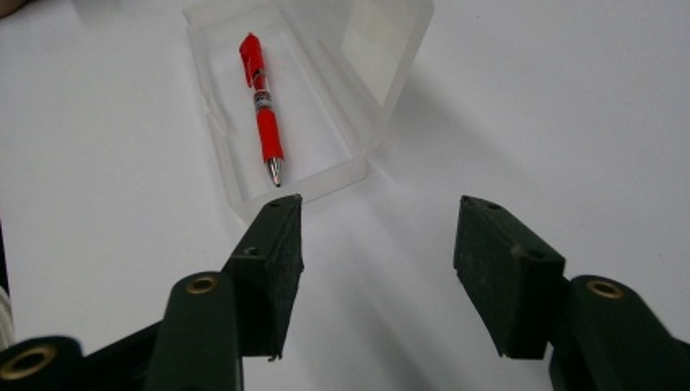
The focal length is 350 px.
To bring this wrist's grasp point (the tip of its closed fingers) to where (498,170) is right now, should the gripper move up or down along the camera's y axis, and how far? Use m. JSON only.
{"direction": "up", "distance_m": 0.022}

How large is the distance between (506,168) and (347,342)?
0.116 metres

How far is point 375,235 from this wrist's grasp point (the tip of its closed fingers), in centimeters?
5.9

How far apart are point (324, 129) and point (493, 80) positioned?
10.8cm

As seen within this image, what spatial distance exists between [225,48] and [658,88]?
286 millimetres

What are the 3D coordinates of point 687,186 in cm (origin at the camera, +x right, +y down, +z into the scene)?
(15.8, -0.5, 16.2)

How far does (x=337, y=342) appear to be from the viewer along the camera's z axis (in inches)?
5.77

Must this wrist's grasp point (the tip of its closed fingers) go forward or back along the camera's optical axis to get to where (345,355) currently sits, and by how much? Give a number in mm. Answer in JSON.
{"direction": "forward", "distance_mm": 31}

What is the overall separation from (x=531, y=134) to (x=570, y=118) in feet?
0.081

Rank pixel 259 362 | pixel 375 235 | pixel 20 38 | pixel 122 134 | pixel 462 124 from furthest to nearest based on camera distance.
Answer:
pixel 20 38, pixel 122 134, pixel 462 124, pixel 375 235, pixel 259 362

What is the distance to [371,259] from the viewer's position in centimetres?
16.4

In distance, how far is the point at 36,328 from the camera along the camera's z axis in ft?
0.560

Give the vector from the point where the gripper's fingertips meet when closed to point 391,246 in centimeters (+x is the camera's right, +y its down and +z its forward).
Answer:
(1.3, 1.5, 5.4)

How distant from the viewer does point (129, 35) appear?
1.023 feet

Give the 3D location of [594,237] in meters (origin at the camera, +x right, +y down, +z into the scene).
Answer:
(0.111, 0.018, 0.155)

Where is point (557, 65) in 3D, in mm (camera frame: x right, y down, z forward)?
(130, -80, 214)

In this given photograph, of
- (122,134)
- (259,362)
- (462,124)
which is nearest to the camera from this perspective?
(259,362)

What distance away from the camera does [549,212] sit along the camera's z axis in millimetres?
164

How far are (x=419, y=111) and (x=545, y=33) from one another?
0.108 meters

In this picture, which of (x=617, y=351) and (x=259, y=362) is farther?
(x=259, y=362)

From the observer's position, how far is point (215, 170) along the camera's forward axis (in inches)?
8.24

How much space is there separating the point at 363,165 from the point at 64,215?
0.179m

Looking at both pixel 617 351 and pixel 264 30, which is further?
pixel 264 30

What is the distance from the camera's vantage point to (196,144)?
0.733 feet

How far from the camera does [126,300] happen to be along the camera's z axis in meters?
0.172

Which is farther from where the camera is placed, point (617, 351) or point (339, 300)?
point (339, 300)

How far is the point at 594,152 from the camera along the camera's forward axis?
17.8 cm
